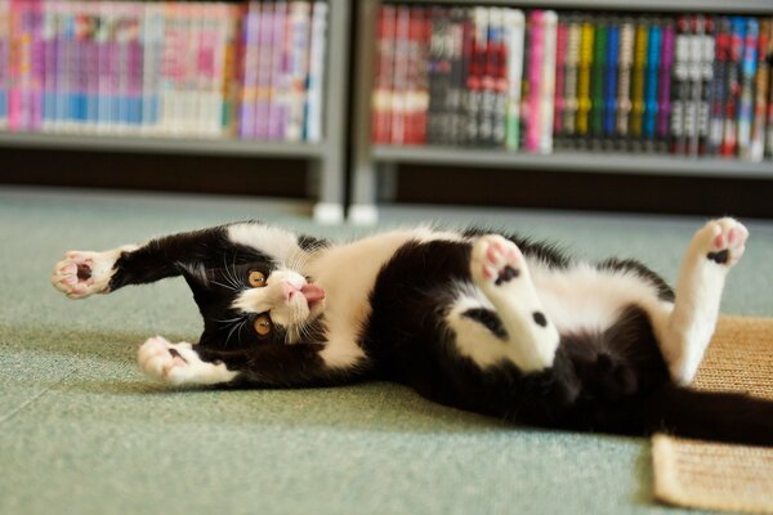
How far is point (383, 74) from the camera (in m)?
2.691
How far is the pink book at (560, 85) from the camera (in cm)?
267.8
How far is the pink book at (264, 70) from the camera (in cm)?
275.0
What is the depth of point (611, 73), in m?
2.678
